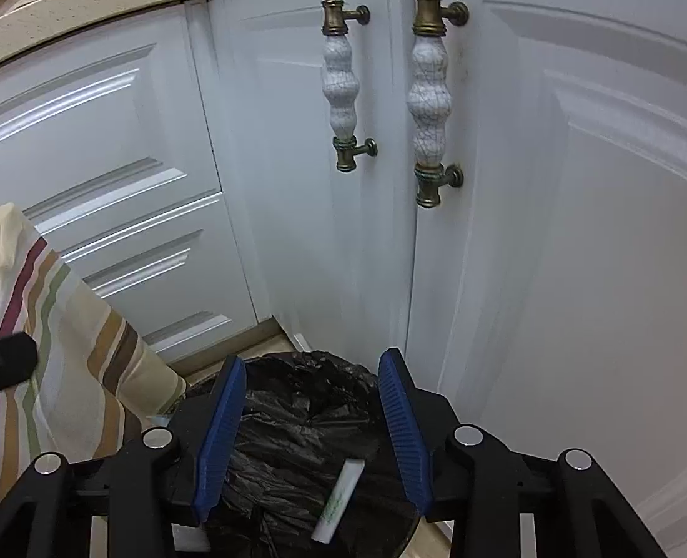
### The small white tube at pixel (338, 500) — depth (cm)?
Around 34 centimeters.

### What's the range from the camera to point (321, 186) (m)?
Close to 0.36 meters.

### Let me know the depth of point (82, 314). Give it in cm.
Roughly 35 centimeters.

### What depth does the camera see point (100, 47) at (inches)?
About 14 inches.

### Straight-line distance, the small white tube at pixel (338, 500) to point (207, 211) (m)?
About 0.48 meters apart.

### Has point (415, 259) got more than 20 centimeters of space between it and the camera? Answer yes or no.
Yes.

